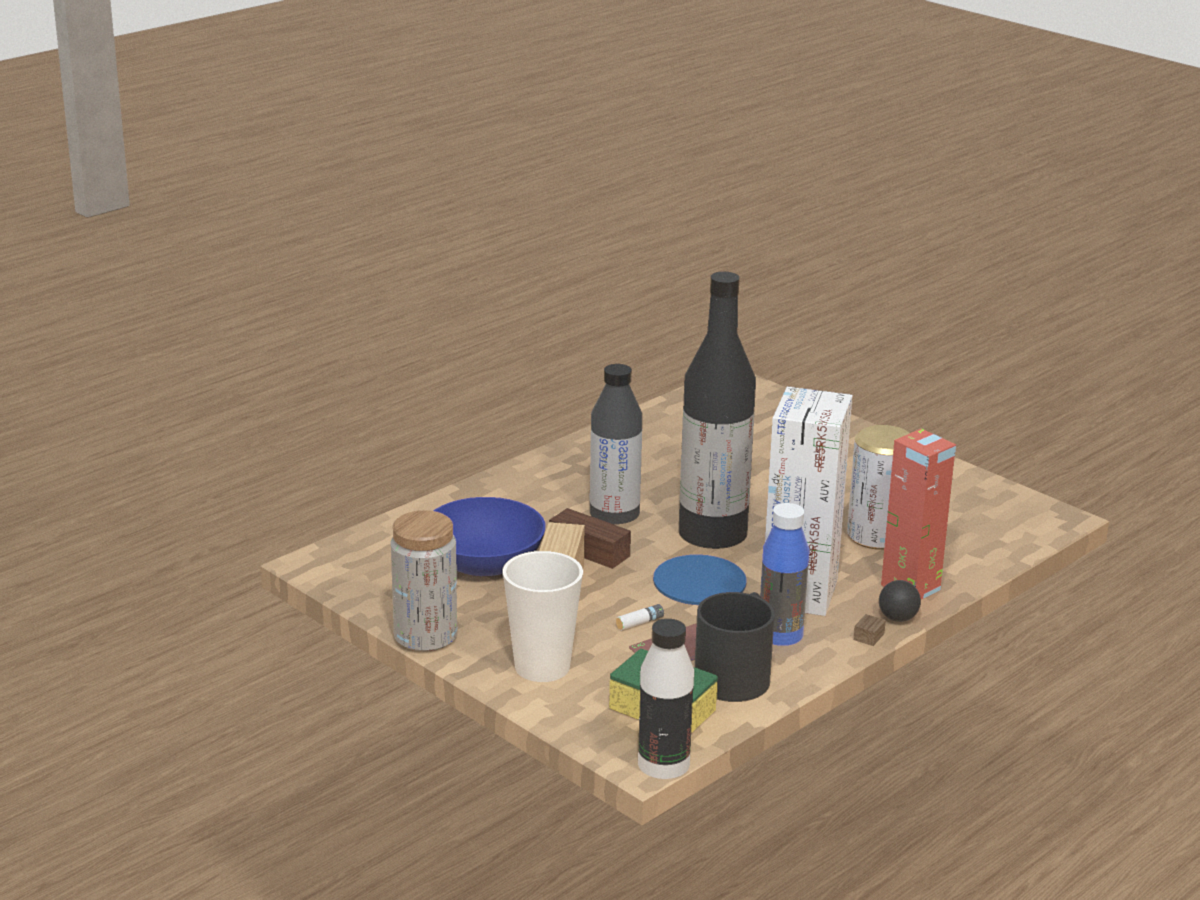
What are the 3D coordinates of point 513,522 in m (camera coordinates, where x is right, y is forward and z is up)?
(-0.093, 2.216, -0.078)

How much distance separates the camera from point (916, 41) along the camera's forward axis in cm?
669.7

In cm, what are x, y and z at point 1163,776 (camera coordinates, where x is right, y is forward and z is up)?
(85.7, 312.1, -49.6)

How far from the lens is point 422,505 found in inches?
90.32

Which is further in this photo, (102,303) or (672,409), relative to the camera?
(102,303)

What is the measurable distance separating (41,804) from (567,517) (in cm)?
120.9

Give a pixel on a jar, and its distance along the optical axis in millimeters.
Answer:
(424,580), 1983 millimeters

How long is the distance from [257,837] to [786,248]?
2.524 metres

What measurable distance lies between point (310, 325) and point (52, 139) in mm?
1520

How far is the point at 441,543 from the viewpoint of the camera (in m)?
1.976

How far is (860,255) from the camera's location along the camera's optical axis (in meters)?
5.008

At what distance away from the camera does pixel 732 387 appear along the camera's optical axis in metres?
2.135

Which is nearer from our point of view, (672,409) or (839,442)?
(839,442)

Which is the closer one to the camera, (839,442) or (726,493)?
(839,442)

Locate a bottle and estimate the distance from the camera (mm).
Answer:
(666, 703), 1810 mm

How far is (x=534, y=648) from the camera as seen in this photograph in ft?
6.434

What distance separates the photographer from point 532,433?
4118mm

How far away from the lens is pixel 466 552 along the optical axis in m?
2.195

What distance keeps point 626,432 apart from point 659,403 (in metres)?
0.329
